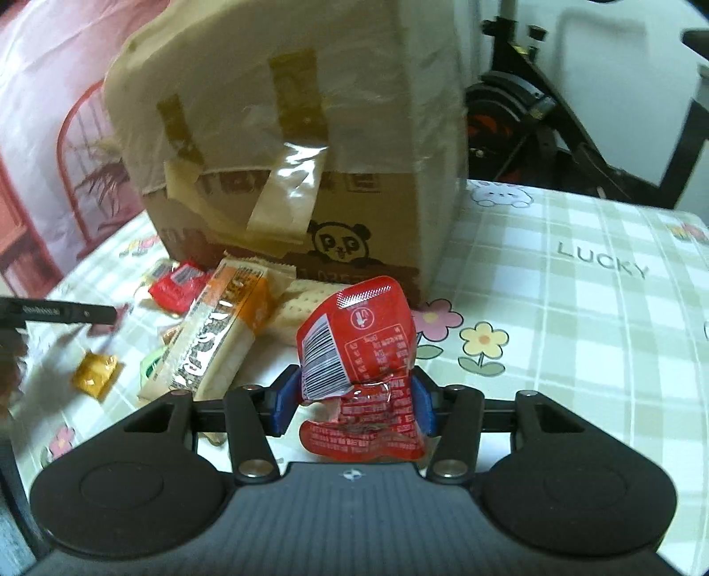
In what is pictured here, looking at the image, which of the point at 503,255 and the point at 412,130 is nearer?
the point at 412,130

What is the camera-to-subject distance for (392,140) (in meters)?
0.15

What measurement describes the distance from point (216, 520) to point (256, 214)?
0.447 ft

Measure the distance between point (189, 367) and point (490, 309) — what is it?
0.19 m

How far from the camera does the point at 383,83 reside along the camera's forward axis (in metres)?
0.13

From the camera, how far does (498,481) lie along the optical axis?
49mm

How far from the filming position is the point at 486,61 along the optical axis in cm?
95.8

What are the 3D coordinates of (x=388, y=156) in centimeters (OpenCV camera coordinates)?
(1.7, -6.8, 15.4)

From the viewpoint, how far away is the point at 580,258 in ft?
0.74

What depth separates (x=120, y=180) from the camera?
1.848 ft

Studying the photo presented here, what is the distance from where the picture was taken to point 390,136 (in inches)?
5.76

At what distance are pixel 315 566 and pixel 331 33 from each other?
178 millimetres

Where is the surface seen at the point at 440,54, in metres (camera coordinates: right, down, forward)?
(0.054, -0.148, 0.161)

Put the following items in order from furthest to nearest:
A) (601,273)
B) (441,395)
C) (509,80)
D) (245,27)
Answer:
(509,80) > (601,273) > (245,27) > (441,395)

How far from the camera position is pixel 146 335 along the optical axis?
255 millimetres

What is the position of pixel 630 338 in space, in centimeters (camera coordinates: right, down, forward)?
(18.1, 3.0, 15.9)

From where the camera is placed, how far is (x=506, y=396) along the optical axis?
15.8 cm

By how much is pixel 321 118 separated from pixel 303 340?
110 mm

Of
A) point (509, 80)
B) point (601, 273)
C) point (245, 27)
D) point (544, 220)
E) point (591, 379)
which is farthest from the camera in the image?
point (509, 80)

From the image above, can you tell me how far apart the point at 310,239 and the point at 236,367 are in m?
0.10

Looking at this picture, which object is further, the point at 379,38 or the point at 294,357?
the point at 294,357

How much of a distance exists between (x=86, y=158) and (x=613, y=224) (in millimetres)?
897

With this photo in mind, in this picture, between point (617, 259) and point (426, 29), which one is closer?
point (426, 29)
